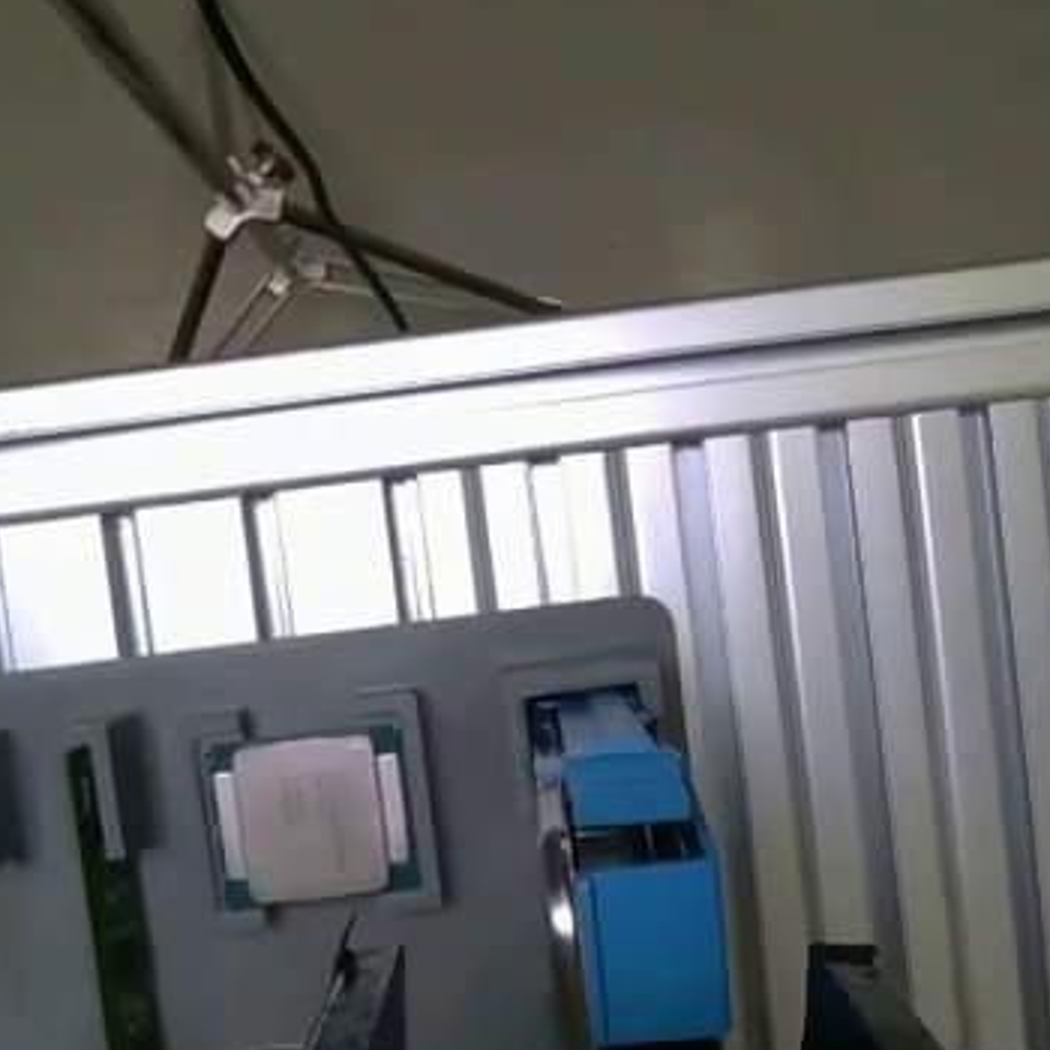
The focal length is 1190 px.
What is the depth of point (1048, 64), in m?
1.14
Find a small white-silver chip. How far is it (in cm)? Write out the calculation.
Pixel: (304, 790)
Opposite edges: (300, 742), (319, 897)
Span in the image = sqrt((319 - 300)^2 + (897 - 742)^2) = 156 px
Actual span ≈ 4.2 cm
Distance from the camera = focal length * actual span / span in the image = 1190 * 4.2 / 156 = 32.0 cm
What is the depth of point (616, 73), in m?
1.14
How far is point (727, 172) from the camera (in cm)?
114.0
